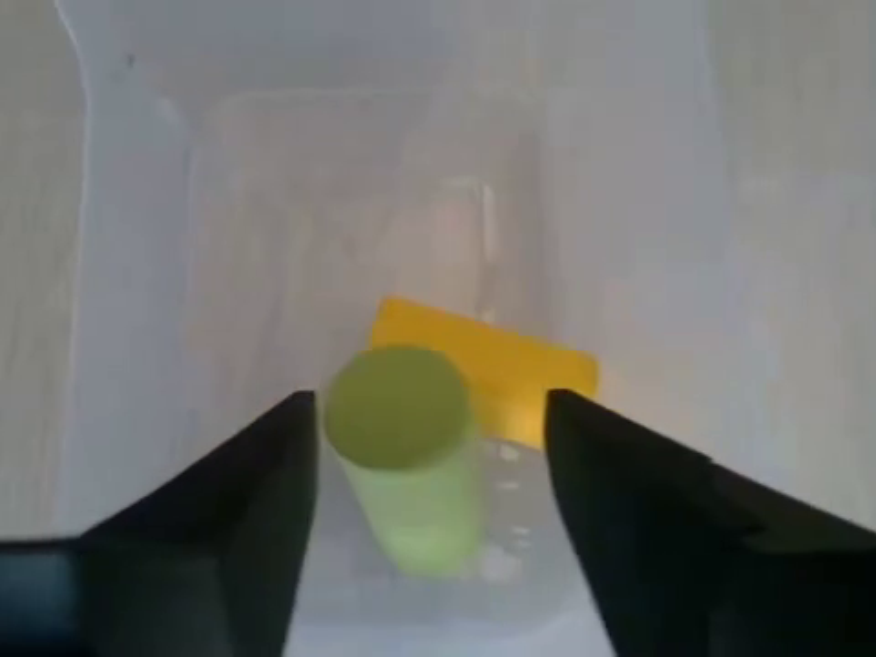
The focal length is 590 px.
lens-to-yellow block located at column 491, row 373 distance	0.156 m
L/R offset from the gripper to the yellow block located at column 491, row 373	Right by 0.021 m
